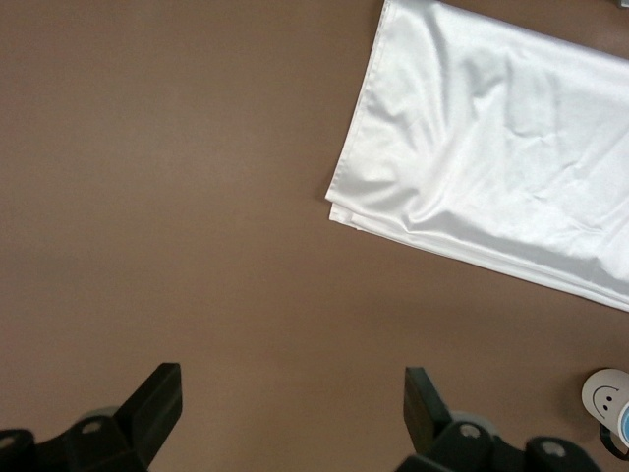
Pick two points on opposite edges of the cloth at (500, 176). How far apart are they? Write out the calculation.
Real span ≈ 35.1 cm
Edge pixels: (474, 263), (543, 36)
Span in pixels = √((543 - 474)² + (263 - 36)²) = 237 px
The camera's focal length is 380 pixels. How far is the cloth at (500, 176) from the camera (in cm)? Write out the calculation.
Distance from the camera = focal length · real span / span in pixels = 380 · 35.1 / 237 = 56.3 cm
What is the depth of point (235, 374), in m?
0.62
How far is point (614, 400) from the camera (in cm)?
55.8
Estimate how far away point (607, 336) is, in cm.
61.1
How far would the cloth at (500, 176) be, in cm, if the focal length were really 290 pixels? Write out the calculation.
Distance from the camera = focal length · real span / span in pixels = 290 · 35.1 / 237 = 42.9 cm
